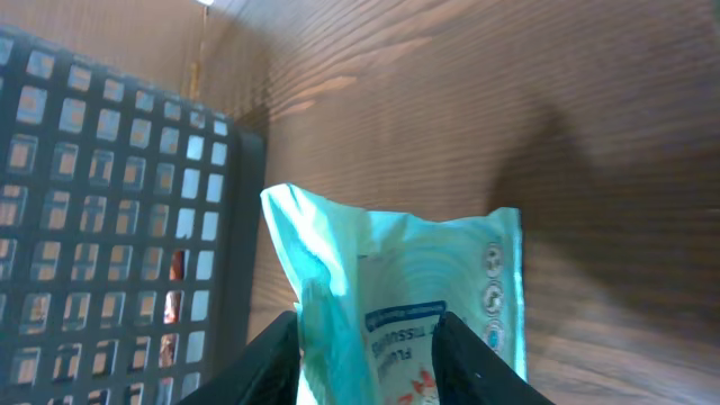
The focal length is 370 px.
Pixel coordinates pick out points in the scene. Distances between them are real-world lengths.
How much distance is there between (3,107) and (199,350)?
235mm

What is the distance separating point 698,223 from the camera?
0.384ft

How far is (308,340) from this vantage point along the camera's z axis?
3.63 inches

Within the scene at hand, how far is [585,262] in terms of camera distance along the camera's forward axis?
141 millimetres

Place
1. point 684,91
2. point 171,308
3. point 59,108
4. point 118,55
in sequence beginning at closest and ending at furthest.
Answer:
point 684,91
point 59,108
point 171,308
point 118,55

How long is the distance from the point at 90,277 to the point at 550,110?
0.323 metres

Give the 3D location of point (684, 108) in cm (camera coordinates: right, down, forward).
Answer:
(11.0, -3.2, 12.4)

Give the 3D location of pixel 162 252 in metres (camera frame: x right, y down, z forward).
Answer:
(-0.170, 0.042, 0.308)

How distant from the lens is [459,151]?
0.195 metres

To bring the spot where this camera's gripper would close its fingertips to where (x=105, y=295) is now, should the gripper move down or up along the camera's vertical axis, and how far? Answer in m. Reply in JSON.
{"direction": "down", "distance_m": 0.037}

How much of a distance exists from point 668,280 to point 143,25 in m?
0.821

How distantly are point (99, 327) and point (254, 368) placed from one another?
0.927ft

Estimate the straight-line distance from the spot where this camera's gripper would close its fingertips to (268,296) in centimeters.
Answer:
27.0

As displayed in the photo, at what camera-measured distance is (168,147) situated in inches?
12.47

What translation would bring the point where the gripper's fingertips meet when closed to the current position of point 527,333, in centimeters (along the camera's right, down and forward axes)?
(7.1, 2.2, 5.9)

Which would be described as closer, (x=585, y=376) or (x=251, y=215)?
(x=585, y=376)

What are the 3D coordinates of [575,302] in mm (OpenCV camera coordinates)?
(83, 39, 142)

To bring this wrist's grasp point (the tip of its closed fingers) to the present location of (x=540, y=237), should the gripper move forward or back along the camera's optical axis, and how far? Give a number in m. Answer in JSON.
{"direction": "forward", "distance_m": 0.060}

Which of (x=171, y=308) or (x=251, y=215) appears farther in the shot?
(x=251, y=215)

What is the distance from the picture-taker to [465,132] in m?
0.194

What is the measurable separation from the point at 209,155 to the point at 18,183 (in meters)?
0.136

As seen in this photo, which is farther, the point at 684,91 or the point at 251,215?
the point at 251,215

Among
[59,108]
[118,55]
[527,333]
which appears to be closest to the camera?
[527,333]

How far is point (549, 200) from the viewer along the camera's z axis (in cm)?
15.5

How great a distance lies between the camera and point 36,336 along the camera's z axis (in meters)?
0.249

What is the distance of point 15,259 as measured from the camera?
0.242m

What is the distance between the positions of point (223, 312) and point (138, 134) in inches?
6.91
